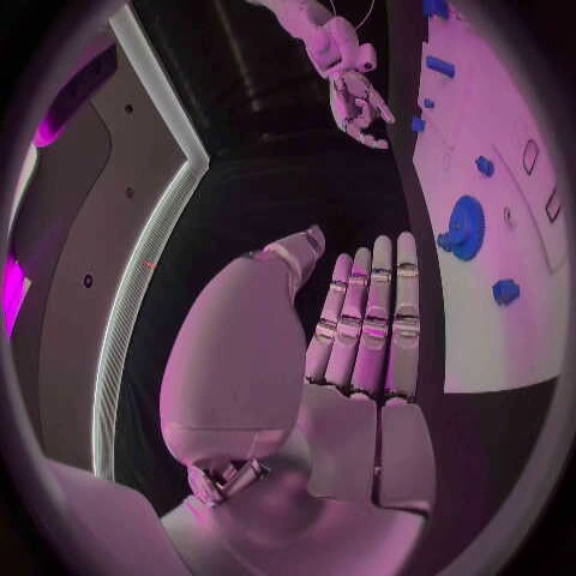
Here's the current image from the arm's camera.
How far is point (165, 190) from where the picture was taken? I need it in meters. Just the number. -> 1.20
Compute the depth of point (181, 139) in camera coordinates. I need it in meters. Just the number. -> 1.27
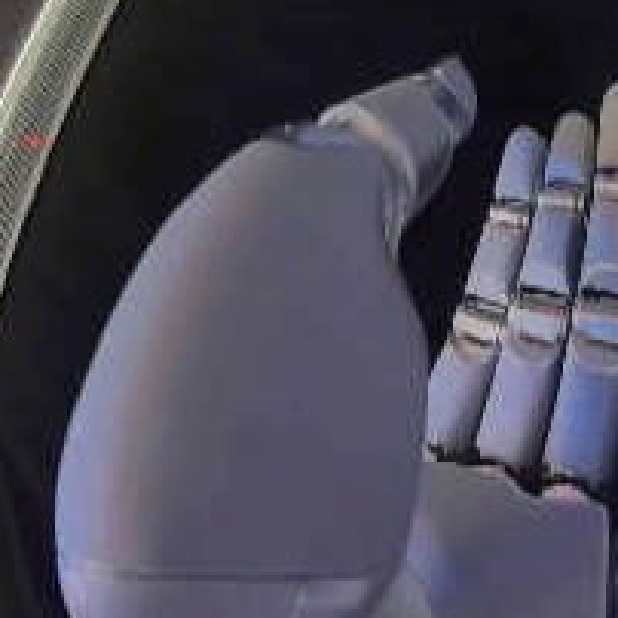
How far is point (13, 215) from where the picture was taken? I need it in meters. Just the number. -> 1.07
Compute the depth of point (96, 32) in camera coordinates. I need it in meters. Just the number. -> 1.25
